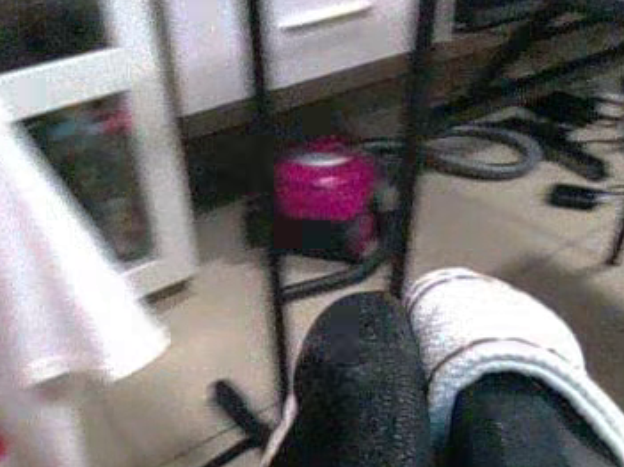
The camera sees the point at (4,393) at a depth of 0.524 meters.
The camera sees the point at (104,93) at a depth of 1.065 meters.
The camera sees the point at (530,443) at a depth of 0.061 meters.
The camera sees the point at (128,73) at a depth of 1.070 meters.
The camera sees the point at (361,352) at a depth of 0.070 meters.
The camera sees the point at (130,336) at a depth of 0.494 meters.
